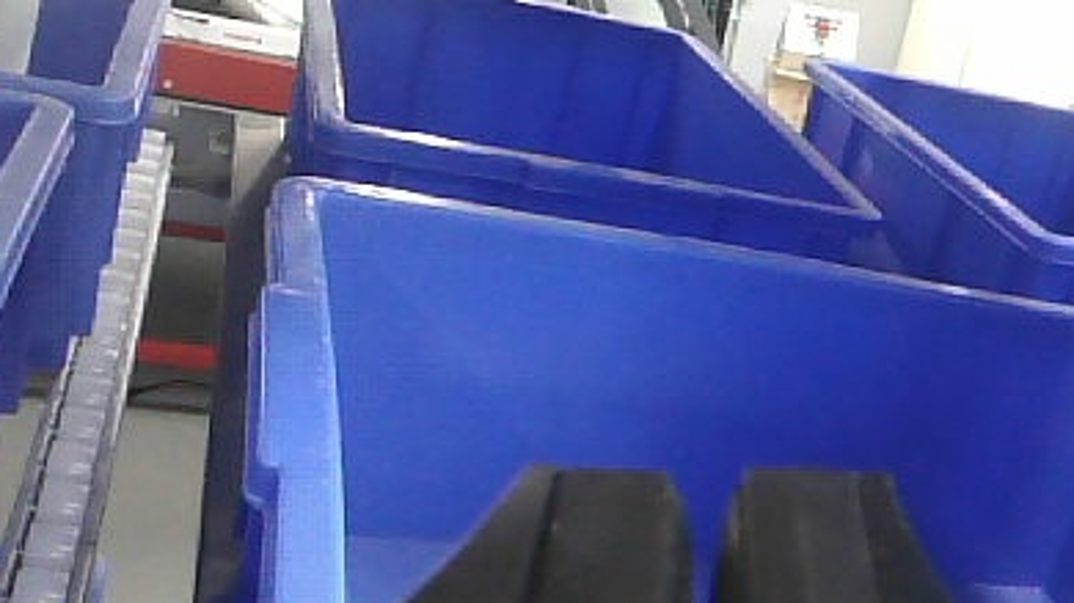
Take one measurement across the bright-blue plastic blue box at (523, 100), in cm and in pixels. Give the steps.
Actual size ~ 34.6 cm
Edge pixels: (301, 63), (809, 149)
Size in the image = sqrt((809 - 301)**2 + (149 - 63)**2) = 515 px
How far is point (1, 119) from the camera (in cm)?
61.5
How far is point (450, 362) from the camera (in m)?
0.622
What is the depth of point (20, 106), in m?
0.615
